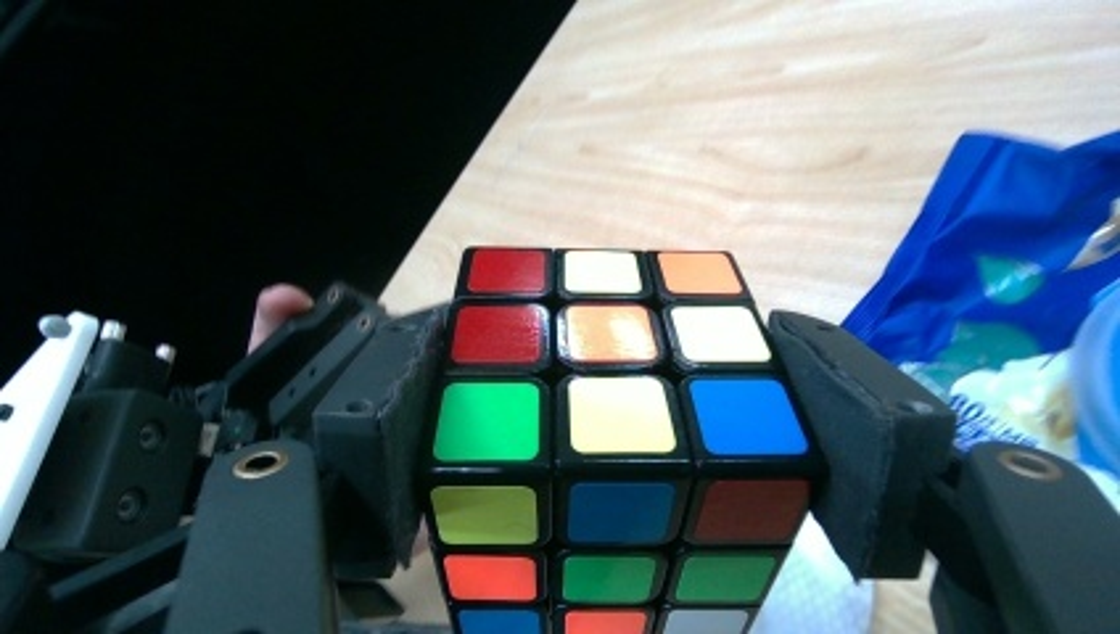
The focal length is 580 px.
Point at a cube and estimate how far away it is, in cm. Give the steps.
Pixel: (614, 437)
Opposite edges: (431, 439), (812, 439)
Size in pixels = 812 − 431 = 381 px
Real size ≈ 5.3 cm
Depth = focal length × real size ÷ size in pixels = 580 × 5.3 ÷ 381 = 8.1 cm
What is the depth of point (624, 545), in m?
0.085
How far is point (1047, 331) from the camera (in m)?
0.161
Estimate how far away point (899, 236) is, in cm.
23.2
